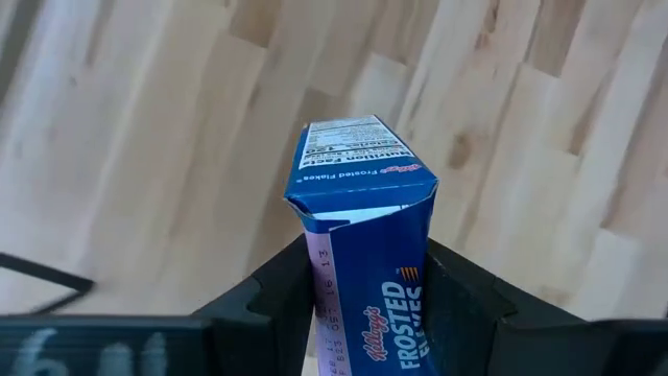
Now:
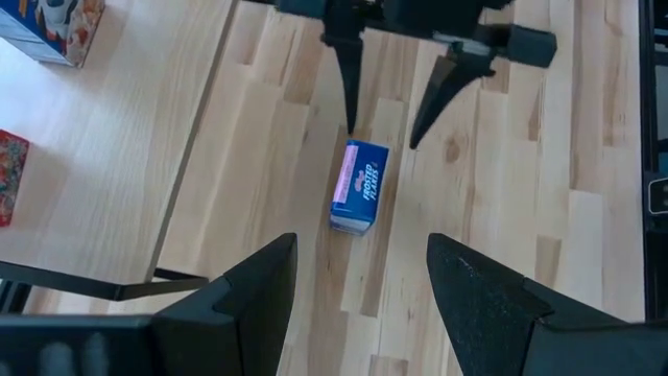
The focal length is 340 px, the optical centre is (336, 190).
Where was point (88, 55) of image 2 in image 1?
out of view
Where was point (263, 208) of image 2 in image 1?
[180, 195]
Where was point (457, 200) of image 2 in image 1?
[451, 222]
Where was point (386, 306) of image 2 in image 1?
hidden
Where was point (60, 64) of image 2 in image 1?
out of view
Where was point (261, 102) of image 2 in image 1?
[193, 30]
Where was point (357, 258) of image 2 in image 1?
hidden
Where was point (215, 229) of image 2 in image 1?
[108, 215]
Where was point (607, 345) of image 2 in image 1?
on the gripper
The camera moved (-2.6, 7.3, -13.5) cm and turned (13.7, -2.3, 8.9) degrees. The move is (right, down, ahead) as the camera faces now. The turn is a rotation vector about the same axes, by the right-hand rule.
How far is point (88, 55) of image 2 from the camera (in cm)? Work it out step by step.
In image 1: out of view, so can't triangulate
Depth by eye ≈ 30.2 cm
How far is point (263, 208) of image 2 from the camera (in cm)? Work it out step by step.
In image 1: (180, 195)
Lens distortion: small
Without the rotation = (180, 195) rotated by (-13.7, 2.3, -8.9) degrees = (199, 301)
Shift in y = 301 - 208 = 93 px
Pixels from centre = 301 - 190 = 111 px
Depth = (focal length · move down - pixels from centre · move ahead) / shift = (340 · 7.3 - 111 · (-13.5)) / 93 = (2482 - (-1498.5)) / 93 = 3980.5 / 93 = 42.8 cm
